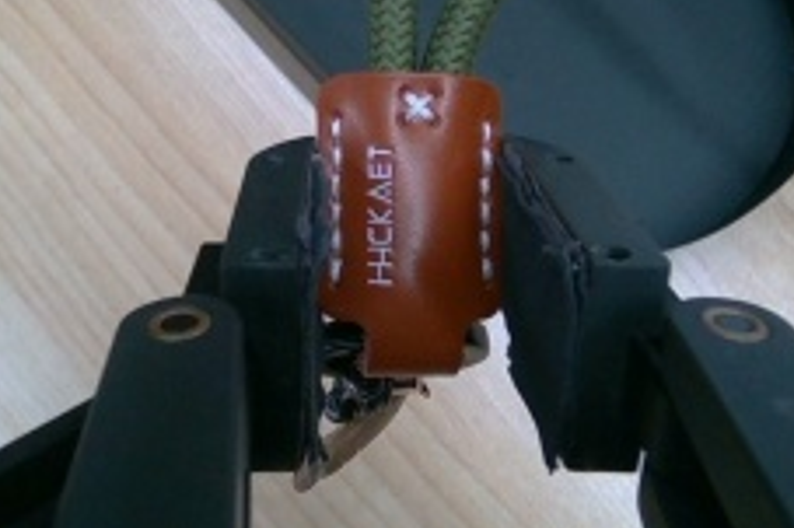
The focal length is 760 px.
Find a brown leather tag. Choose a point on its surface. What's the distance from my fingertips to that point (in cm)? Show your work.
Where the fingertips would meet: pixel (405, 201), depth ≈ 11.2 cm
Brown leather tag: pixel (403, 124), depth ≈ 9.1 cm
Ahead = object depth - fingertip depth = 9.1 - 11.2 = -2.1 cm
Right of the fingertips ≈ -0.2 cm
Down from the fingertips ≈ -1.0 cm
Distance = √(ahead² + right² + down²) = √((-2.1)² + (-0.2)² + (-1.0)²) = 2.3 cm
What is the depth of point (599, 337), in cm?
7.4
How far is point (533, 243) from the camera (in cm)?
8.4
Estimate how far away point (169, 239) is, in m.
0.26
